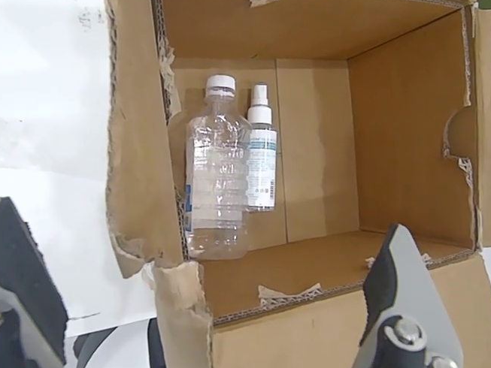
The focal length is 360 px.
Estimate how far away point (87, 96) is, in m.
0.354
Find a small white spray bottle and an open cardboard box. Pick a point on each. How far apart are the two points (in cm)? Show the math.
Small white spray bottle: pixel (260, 152), depth: about 37.4 cm
Open cardboard box: pixel (407, 133), depth: about 39.4 cm
Gap in the image plane: about 17.0 cm
Depth gap = 39.4 - 37.4 = 2.0 cm
Distance = sqrt(gap in the image plane^2 + depth gap^2) = sqrt(17.0^2 + 2.0^2) = 17.1 cm
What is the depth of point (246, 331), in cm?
25.0
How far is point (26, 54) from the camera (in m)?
0.332
